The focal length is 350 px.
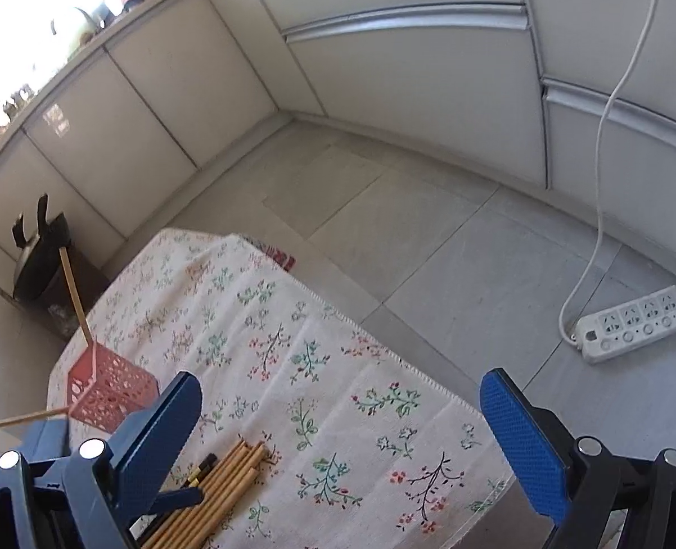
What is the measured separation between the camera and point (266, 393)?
0.995 ft

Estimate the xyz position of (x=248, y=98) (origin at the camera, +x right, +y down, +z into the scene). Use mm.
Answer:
(-350, -693, 1204)

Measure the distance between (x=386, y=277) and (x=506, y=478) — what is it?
0.509 m

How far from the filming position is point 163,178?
3.855 feet

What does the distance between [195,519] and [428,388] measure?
9.67 inches

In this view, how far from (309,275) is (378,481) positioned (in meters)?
0.580

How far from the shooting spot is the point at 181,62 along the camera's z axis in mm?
979

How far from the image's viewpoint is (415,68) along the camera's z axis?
55.7cm

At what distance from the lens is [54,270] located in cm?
83.1

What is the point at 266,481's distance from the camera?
0.252m

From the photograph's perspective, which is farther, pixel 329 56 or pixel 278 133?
pixel 278 133

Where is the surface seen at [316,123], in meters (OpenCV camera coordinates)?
(-0.081, -0.576, 1.237)

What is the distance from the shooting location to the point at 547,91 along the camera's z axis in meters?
0.370

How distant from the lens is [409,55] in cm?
54.0

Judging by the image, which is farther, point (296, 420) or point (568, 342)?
point (568, 342)

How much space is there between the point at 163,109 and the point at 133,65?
0.708 feet

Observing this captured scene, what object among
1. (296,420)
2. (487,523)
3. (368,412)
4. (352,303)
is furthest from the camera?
(352,303)

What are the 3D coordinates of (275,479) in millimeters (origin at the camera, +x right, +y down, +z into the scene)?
(-53, 171, 251)

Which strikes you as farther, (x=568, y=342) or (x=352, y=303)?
(x=352, y=303)

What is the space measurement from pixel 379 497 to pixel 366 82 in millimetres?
794

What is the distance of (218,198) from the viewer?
1.225m

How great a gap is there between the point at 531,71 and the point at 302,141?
94.3 centimetres

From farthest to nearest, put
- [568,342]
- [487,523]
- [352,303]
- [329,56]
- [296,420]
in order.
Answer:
1. [329,56]
2. [352,303]
3. [568,342]
4. [487,523]
5. [296,420]
